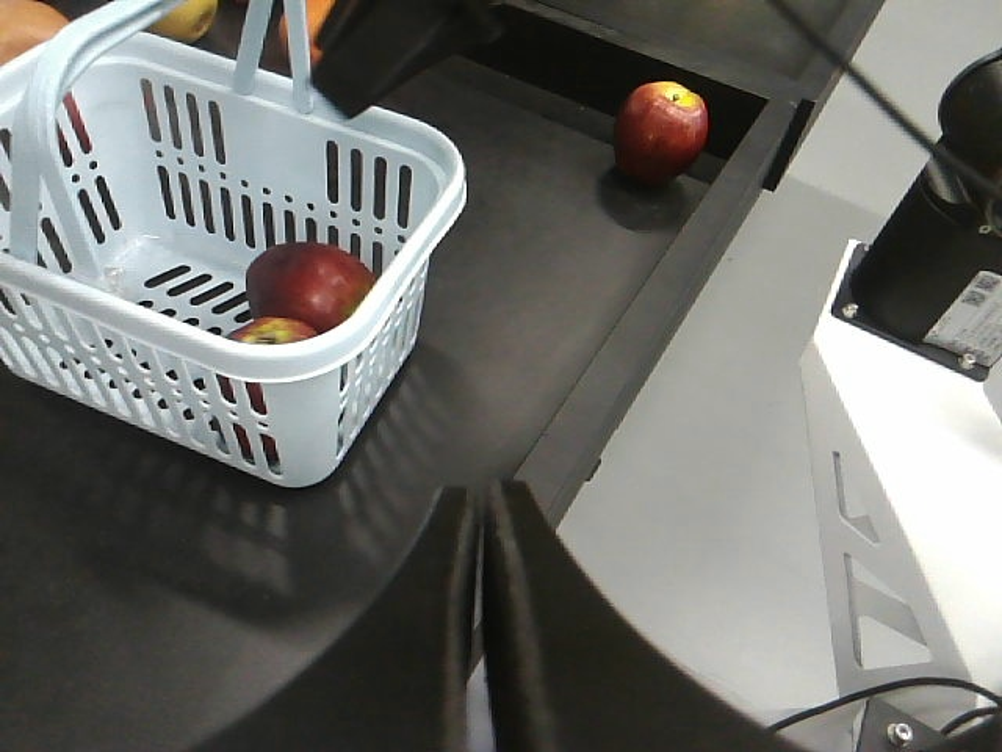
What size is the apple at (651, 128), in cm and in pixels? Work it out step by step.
Real size ≈ 7.4 cm
Edge pixels: (620, 111), (698, 155)
Size in pixels = √((698 - 620)² + (155 - 111)²) = 90 px
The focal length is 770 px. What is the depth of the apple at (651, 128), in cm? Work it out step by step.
Distance from the camera = focal length × real size / size in pixels = 770 × 7.4 / 90 = 63.3 cm
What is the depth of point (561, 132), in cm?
73.2
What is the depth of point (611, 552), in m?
1.202
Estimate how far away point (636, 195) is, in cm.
67.4
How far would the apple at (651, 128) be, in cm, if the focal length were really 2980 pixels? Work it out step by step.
Distance from the camera = focal length × real size / size in pixels = 2980 × 7.4 / 90 = 245.0 cm
